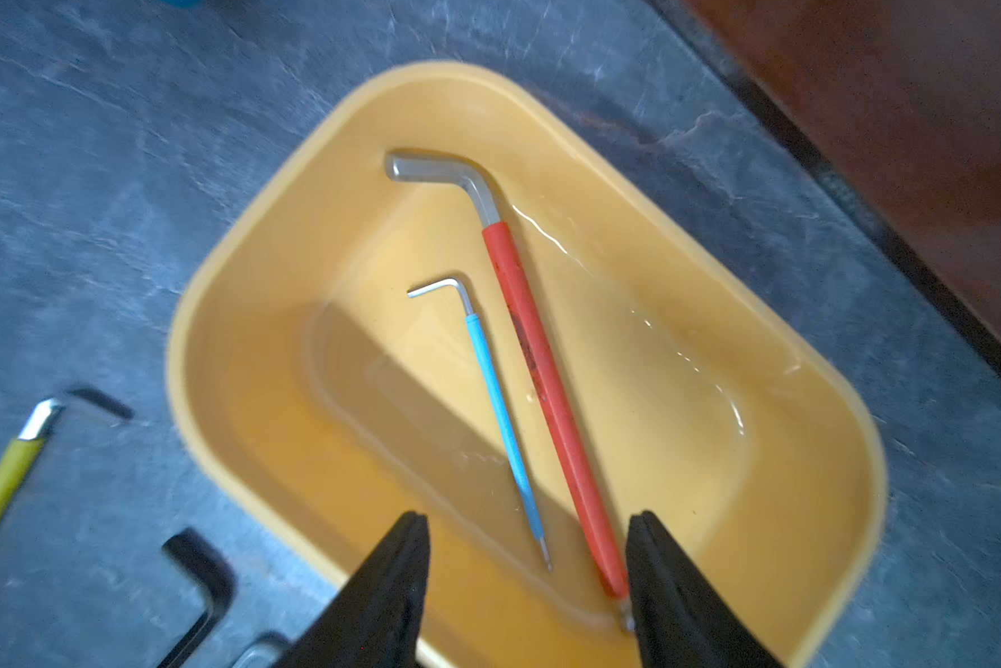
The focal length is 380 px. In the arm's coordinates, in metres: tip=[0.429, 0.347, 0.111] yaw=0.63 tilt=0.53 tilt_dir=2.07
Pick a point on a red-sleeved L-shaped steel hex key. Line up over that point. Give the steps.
Red-sleeved L-shaped steel hex key: at (406, 166)
Going straight down, the gripper lands at: (508, 445)
Gap right in the picture ~ -0.045 m
Gap up in the picture ~ 0.115 m
Picture right, in the arm's axes = (cos(yaw), sin(yaw)) = (cos(0.63), sin(0.63)) = (0.808, 0.589)
Picture up, in the arm's axes = (-sin(yaw), cos(yaw)) = (-0.589, 0.808)
Move = gap right * picture right + gap up * picture up = -0.045 * (0.808, 0.589) + 0.115 * (-0.589, 0.808) = (-0.104, 0.066) m
Goal = tip + move = (0.429, 0.347) + (-0.104, 0.066) = (0.325, 0.413) m
Length of the move = sqrt((-0.104)**2 + 0.066**2) = 0.123 m
Already lined up (within 0.02 m)? 0.123 >= 0.02, so no
